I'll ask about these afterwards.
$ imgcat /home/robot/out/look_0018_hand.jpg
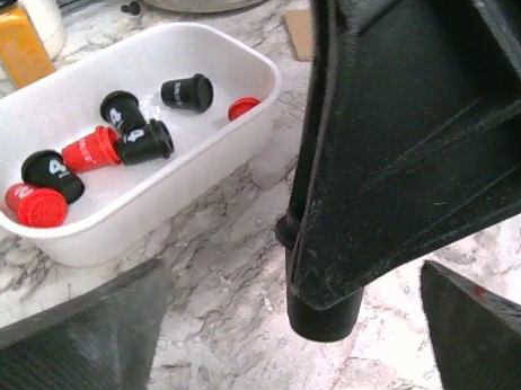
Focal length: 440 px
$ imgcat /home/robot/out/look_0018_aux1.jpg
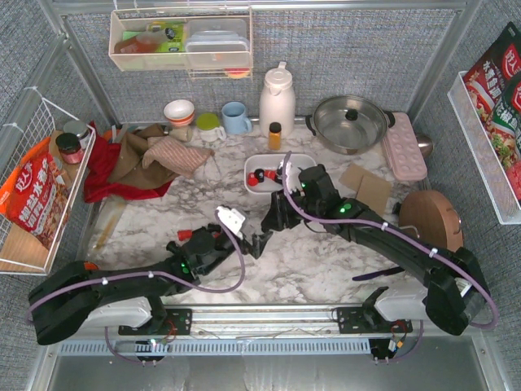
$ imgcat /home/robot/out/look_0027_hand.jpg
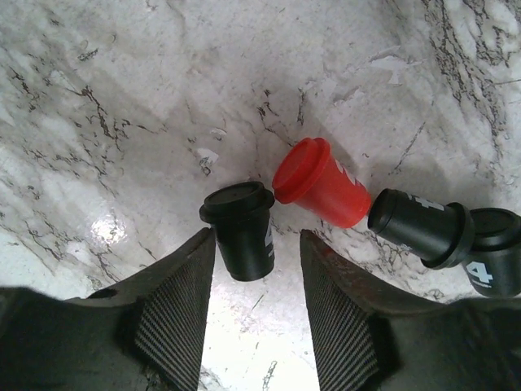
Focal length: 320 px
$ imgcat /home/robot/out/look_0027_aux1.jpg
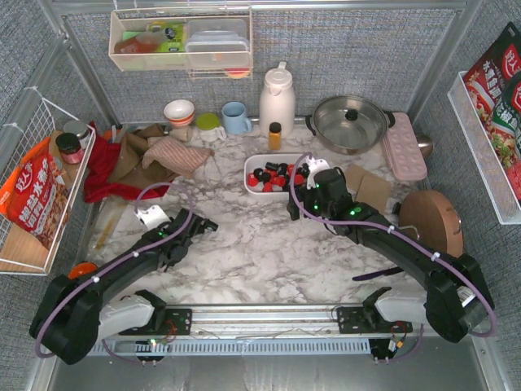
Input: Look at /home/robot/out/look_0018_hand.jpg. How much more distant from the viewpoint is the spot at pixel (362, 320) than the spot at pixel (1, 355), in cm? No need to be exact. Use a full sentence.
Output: Along the optical axis, the spot at pixel (362, 320) lies beyond the spot at pixel (1, 355) by 23 centimeters.
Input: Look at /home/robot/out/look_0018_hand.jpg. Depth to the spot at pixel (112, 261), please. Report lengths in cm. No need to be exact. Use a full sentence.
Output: The camera sees the spot at pixel (112, 261) at a depth of 35 centimeters.
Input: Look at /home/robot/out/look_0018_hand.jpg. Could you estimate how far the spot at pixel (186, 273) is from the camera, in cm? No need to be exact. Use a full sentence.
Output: The distance between the lens and the spot at pixel (186, 273) is 34 centimeters.
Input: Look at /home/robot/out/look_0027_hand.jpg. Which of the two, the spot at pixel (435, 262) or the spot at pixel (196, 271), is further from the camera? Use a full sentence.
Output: Of the spot at pixel (435, 262) and the spot at pixel (196, 271), the one with the larger depth is the spot at pixel (435, 262).
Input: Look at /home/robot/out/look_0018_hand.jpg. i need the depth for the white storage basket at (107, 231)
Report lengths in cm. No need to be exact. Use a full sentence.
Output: The range from the camera to the white storage basket at (107, 231) is 31 centimeters.
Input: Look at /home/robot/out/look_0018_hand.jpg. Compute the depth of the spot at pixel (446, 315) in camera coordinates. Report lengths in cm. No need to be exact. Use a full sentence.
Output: The camera depth at the spot at pixel (446, 315) is 12 centimeters.
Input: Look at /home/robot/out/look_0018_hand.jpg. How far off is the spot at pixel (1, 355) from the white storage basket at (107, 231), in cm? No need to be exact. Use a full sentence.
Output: Measured in 3D, the distance from the white storage basket at (107, 231) to the spot at pixel (1, 355) is 25 centimeters.
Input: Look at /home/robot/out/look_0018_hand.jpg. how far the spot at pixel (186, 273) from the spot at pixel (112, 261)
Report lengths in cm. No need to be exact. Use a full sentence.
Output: The distance separating the spot at pixel (186, 273) and the spot at pixel (112, 261) is roughly 6 centimeters.
